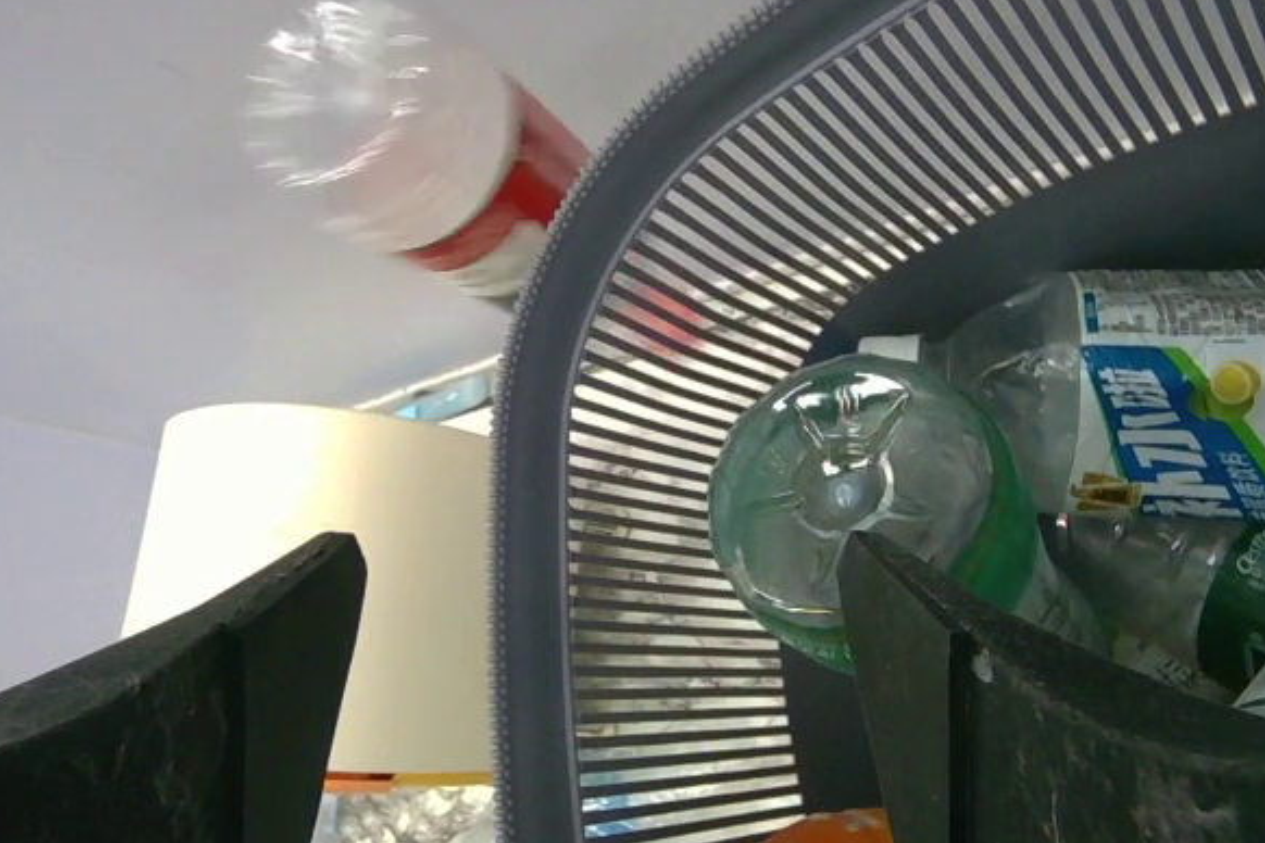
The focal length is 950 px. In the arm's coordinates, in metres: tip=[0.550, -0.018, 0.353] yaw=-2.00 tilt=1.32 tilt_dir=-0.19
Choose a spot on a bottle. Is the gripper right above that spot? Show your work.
Bottle: at (859, 453)
Going straight down, the gripper lands at: (807, 597)
Gap right in the image ≈ 0.012 m
Gap up in the image ≈ 0.030 m
Image right, in the arm's axes = (cos(yaw), sin(yaw)) = (cos(-2.00), sin(-2.00)) = (-0.416, -0.909)
Image up, in the arm's axes = (-sin(yaw), cos(yaw)) = (0.909, -0.416)
Move = gap right × image right + gap up × image up = 0.012 × (-0.416, -0.909) + 0.030 × (0.909, -0.416) = (0.022, -0.023) m
New position = tip + move = (0.550, -0.018) + (0.022, -0.023) = (0.572, -0.041) m
Distance to move = √(0.022² + (-0.023)²) = 0.032 m
Lined up (within 0.02 m)? 0.032 ≥ 0.02, so no
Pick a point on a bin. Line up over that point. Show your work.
Bin: at (1044, 90)
Going straight down, the gripper lands at: (807, 597)
Gap right in the image ≈ 0.056 m
Gap up in the image ≈ 0.114 m
Image right, in the arm's axes = (cos(yaw), sin(yaw)) = (cos(-2.00), sin(-2.00)) = (-0.416, -0.909)
Image up, in the arm's axes = (-sin(yaw), cos(yaw)) = (0.909, -0.416)
Move = gap right × image right + gap up × image up = 0.056 × (-0.416, -0.909) + 0.114 × (0.909, -0.416) = (0.080, -0.098) m
New position = tip + move = (0.550, -0.018) + (0.080, -0.098) = (0.630, -0.116) m
Distance to move = √(0.080² + (-0.098)²) = 0.127 m
Lined up before moving (within 0.02 m)? 0.127 ≥ 0.02, so no
